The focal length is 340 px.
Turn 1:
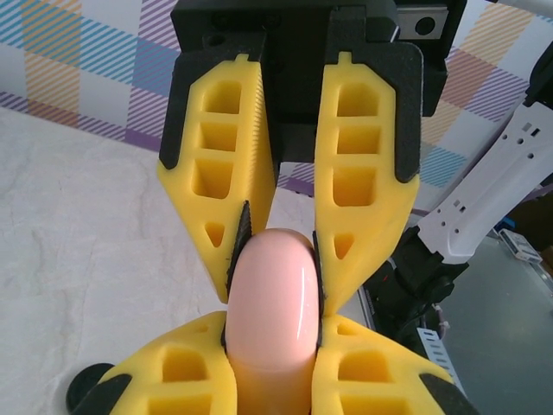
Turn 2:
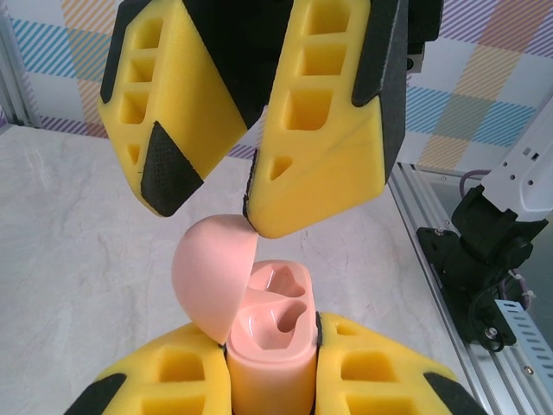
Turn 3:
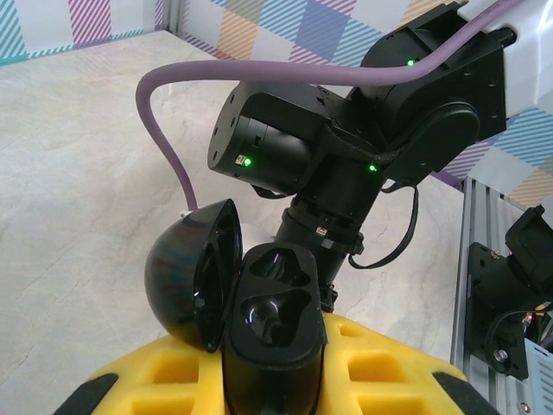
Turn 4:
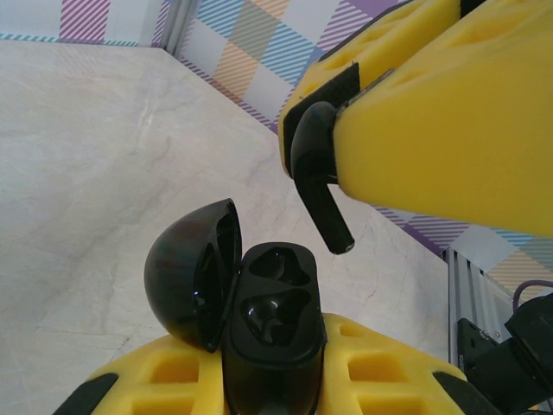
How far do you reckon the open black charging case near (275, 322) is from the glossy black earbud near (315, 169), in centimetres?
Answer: 3.5
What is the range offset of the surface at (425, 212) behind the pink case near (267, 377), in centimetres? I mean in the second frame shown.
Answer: 54.6
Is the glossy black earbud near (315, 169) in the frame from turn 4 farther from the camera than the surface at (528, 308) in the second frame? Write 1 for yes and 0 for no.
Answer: 0
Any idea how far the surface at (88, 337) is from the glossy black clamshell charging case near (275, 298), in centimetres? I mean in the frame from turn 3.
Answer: 26.6
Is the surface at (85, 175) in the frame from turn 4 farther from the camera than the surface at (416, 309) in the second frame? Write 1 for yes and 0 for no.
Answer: 0
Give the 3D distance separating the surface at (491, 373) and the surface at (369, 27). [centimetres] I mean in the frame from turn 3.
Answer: 58.3
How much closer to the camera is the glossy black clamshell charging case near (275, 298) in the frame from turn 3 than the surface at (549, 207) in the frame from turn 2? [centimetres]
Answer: 28.8
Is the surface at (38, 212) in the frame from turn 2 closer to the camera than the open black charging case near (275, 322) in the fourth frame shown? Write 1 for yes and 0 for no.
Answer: 0
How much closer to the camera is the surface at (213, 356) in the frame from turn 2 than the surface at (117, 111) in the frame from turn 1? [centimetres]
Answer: 58.0
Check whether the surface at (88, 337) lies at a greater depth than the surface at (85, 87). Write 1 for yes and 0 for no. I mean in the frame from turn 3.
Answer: 0
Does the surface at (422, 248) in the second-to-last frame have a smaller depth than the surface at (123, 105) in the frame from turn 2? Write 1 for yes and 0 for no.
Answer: 0
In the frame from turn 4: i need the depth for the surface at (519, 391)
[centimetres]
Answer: 35.0
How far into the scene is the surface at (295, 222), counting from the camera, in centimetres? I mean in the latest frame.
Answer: 46.8
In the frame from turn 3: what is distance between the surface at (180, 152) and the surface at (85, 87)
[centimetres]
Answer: 19.3
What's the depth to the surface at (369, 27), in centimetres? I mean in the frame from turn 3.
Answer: 62.8
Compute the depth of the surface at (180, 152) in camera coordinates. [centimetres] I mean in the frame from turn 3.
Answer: 47.3
